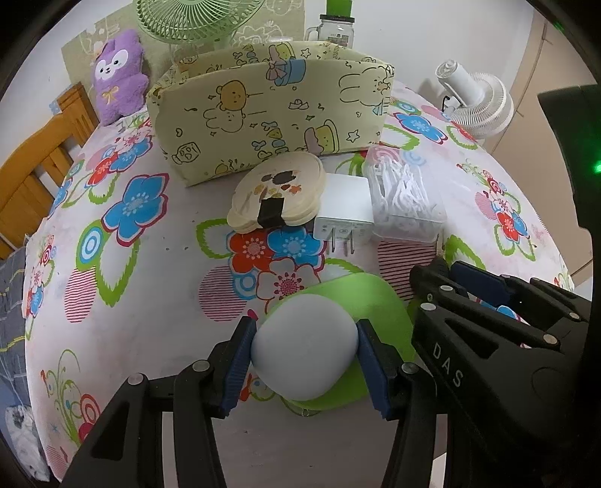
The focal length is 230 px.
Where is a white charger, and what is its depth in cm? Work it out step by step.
Position in the image: (346, 210)
Edges: (318, 211), (372, 216)
Size in the image = √((372 - 318)² + (216 - 211)²) = 54 px
Real size ≈ 3.6 cm
Distance from the camera = focal length · real size / size in the image = 230 · 3.6 / 54 = 15.3 cm
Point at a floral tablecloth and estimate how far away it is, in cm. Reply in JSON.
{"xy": [150, 300], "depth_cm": 13.9}
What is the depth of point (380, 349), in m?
0.085
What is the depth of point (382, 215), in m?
0.149
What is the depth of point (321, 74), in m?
0.125
